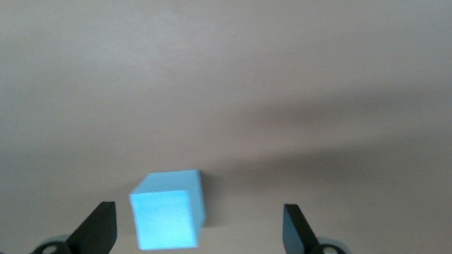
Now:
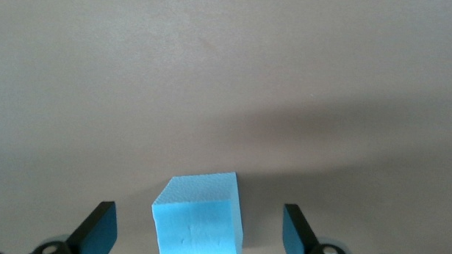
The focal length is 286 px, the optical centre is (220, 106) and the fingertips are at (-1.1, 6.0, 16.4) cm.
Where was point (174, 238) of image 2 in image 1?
[148, 219]
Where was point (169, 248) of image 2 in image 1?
[145, 226]
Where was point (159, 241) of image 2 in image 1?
[136, 221]
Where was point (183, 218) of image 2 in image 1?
[153, 203]
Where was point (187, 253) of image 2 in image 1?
[156, 229]
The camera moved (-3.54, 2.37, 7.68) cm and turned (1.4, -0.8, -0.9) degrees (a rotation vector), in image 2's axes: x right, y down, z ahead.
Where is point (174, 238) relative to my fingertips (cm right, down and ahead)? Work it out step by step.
In image 1: (148, 219)
Lens distortion: small
With the camera's turn undone = (148, 219) rotated by (-1.4, 0.8, 0.9) degrees = (150, 226)
Disparity in x = 150 - 174 = -24 px
Pixels from centre = 150 - 220 = -70 px
Depth = (focal length · move right - pixels from centre · move ahead) / disparity = (286 · (-3.54) - (-70) · 7.68) / (-24) = (-1012.44 - (-537.6)) / (-24) = -474.84 / (-24) = 19.8 cm
Right of the camera ≈ -3.2 cm
Down from the camera ≈ 9.3 cm
Offset = (right, down, depth) - fingertips = (-3.2, 9.3, 19.8) - (-1.1, 6.0, 16.4) = (-2.1, 3.3, 3.4) cm
Is that point where the fingertips would close? no
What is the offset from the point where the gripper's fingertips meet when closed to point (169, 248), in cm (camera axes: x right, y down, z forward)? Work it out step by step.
In image 1: (145, 226)
Lens distortion: small
With the camera's turn undone = (145, 226) rotated by (-1.4, 0.8, 0.9) degrees = (147, 233)
Disparity in x = 147 - 169 = -22 px
Pixels from centre = 147 - 220 = -73 px
Depth = (focal length · move right - pixels from centre · move ahead) / disparity = (286 · (-3.54) - (-73) · 7.68) / (-22) = (-1012.44 - (-560.64)) / (-22) = -451.8 / (-22) = 20.5 cm
Right of the camera ≈ -3.7 cm
Down from the camera ≈ 10.4 cm
Offset = (right, down, depth) - fingertips = (-3.7, 10.4, 20.5) - (-1.1, 6.0, 16.4) = (-2.6, 4.4, 4.1) cm
Is that point where the fingertips would close? no
